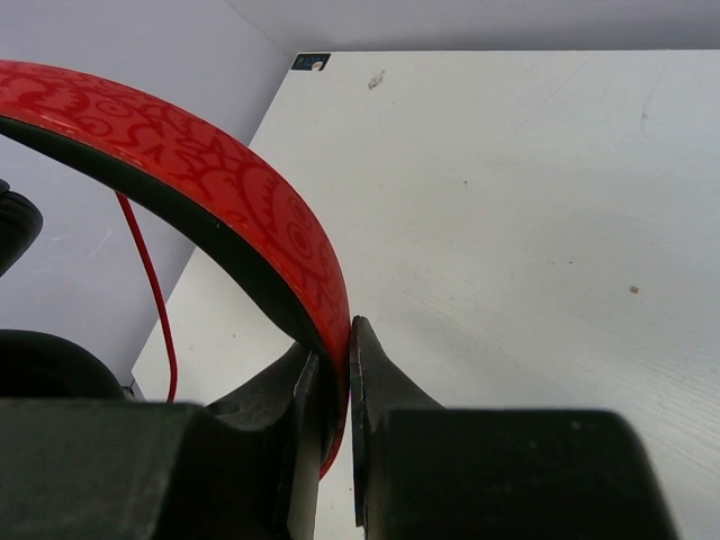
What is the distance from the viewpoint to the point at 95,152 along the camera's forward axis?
8.4 centimetres

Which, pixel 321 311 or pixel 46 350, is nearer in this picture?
pixel 321 311

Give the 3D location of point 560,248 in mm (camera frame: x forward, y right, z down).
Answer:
(401, 183, -26)

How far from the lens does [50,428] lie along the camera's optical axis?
3.2 centimetres

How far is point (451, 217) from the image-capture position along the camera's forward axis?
0.49 metres

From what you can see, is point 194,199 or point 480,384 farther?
point 480,384

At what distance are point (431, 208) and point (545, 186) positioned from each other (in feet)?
0.42

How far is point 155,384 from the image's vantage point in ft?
2.57

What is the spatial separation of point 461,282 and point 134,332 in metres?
0.70

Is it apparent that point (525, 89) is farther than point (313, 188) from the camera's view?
No

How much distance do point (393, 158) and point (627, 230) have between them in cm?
30.4

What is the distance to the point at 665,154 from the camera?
369 mm

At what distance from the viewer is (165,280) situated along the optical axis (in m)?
0.88

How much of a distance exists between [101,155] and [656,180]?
16.35 inches

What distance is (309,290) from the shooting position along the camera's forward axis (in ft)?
0.34

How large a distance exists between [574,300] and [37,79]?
1.273 feet

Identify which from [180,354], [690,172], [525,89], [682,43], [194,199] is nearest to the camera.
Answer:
[194,199]

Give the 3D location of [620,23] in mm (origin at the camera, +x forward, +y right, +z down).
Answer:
(412, 246, -240)

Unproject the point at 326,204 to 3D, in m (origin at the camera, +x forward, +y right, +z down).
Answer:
(0.638, -0.048, -0.105)

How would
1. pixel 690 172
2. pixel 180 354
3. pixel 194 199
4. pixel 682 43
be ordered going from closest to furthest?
pixel 194 199
pixel 690 172
pixel 682 43
pixel 180 354

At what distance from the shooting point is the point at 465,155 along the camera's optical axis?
0.51 metres

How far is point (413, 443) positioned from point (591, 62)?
520 millimetres

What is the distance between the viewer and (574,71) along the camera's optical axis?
450mm
